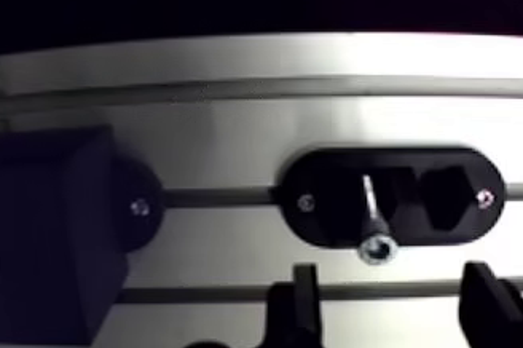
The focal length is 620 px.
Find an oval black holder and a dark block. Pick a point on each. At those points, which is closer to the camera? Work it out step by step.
Oval black holder: at (437, 189), depth: about 25.4 cm
Dark block: at (21, 259), depth: about 21.9 cm
Comparison: 21.9 < 25.4
Closer to the camera: dark block
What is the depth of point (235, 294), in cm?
30.6
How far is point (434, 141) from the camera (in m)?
0.272
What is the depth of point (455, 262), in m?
0.293
